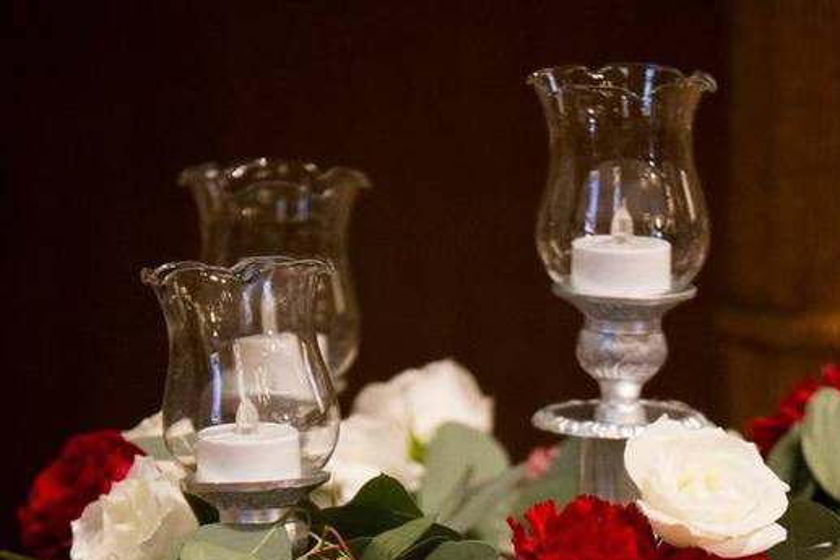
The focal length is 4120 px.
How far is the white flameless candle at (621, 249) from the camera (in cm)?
157.8
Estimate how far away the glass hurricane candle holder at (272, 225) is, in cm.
171.2
